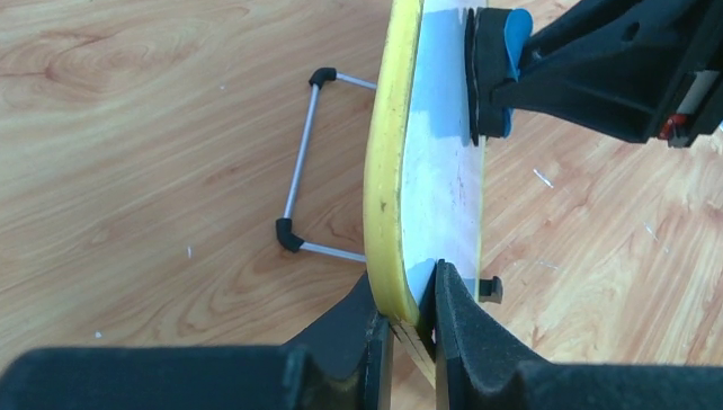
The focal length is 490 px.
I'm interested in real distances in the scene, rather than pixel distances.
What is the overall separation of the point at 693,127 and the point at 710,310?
0.383 metres

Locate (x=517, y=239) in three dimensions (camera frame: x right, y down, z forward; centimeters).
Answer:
(13.7, 3.0, 41.4)

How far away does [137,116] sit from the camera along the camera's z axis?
1.084 ft

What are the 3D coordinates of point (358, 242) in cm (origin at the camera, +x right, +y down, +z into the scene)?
(-0.1, 2.7, 35.4)

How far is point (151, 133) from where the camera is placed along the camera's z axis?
0.329m

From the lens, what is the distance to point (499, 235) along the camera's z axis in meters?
0.408

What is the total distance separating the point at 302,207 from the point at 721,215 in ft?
1.738

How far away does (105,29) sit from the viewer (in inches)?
13.59

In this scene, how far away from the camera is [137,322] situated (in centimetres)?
28.4

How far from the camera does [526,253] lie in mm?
411

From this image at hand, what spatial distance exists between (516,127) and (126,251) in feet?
1.161

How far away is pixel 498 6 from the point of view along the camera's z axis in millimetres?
540

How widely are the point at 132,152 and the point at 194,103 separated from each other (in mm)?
55

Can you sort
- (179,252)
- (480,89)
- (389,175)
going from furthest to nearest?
1. (179,252)
2. (480,89)
3. (389,175)

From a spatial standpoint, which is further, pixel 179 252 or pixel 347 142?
pixel 347 142

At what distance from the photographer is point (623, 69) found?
0.205 meters

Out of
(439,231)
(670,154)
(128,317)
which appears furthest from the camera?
(670,154)

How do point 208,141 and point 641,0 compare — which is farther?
point 208,141

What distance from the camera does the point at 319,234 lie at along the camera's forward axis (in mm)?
345

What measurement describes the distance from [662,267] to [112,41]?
0.528 m

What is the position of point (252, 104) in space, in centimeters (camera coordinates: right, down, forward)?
(-7.8, -7.3, 36.5)

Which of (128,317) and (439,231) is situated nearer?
(439,231)

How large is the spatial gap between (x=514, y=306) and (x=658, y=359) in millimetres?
169
